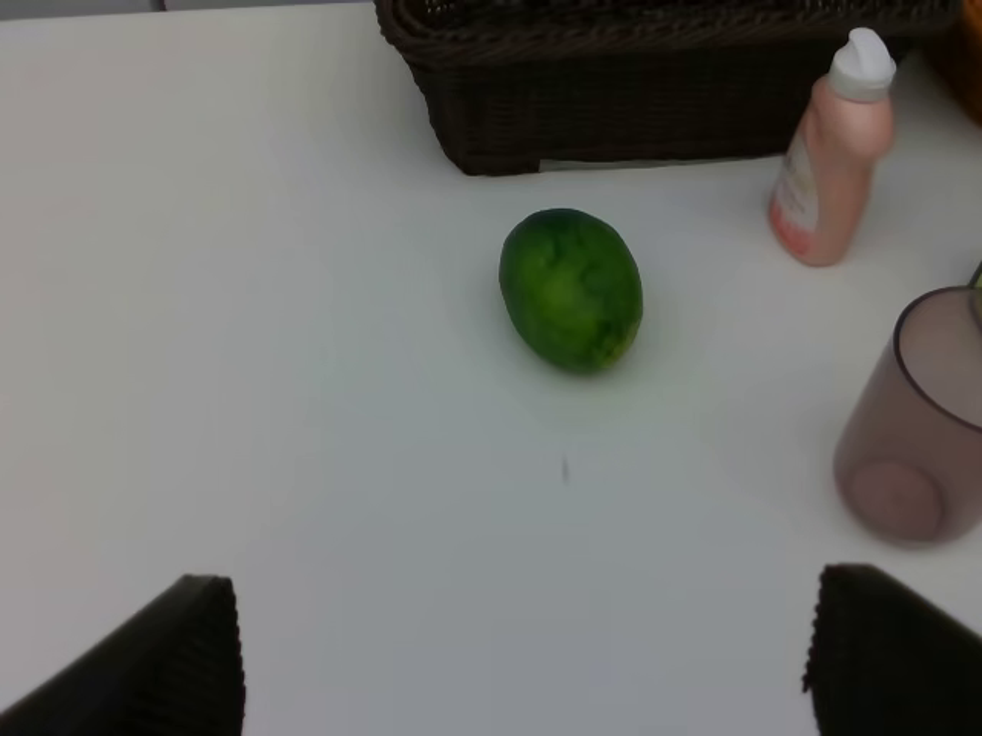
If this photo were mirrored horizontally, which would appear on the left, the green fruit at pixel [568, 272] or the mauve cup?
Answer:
The mauve cup.
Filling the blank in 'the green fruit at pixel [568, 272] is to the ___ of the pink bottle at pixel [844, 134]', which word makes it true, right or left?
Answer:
Left.
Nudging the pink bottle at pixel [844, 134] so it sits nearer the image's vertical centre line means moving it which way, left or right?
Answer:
Left.
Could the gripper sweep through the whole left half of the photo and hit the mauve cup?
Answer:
No.
